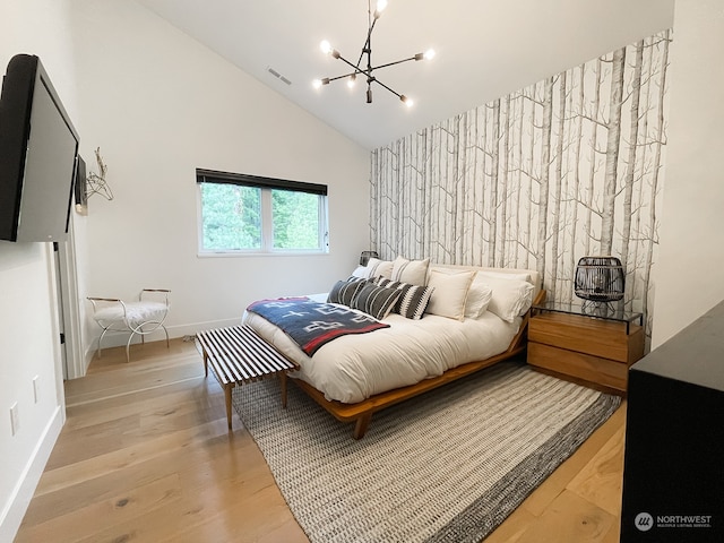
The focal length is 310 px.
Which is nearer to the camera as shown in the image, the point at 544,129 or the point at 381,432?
the point at 381,432

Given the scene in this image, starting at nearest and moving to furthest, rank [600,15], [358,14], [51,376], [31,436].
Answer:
[31,436], [51,376], [600,15], [358,14]

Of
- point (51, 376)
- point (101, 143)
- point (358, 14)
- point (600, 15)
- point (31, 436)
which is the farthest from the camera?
point (101, 143)

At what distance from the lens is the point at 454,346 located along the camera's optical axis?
2270 millimetres

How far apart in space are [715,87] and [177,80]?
14.9 ft

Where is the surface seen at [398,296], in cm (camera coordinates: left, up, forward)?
(-33, -23, 280)

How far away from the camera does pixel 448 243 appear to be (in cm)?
392

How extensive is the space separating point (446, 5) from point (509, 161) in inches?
60.2

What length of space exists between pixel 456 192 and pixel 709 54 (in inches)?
89.3

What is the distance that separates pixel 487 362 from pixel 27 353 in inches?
114

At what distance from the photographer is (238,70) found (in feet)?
12.7

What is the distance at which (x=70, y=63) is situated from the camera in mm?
2799

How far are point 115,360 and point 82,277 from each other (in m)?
0.85

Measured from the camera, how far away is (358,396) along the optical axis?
5.76 feet

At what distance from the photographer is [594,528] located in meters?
1.25

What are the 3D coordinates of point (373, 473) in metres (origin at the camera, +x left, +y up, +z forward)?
(-0.06, -1.01, 1.55)

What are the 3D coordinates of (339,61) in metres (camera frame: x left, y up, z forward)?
(0.23, 2.19, 3.22)

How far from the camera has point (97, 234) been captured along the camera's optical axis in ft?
10.6

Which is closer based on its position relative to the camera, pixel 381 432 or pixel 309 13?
pixel 381 432

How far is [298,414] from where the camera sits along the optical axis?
6.85ft

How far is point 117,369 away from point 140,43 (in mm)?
3391

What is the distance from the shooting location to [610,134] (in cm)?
260

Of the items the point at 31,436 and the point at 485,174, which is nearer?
the point at 31,436
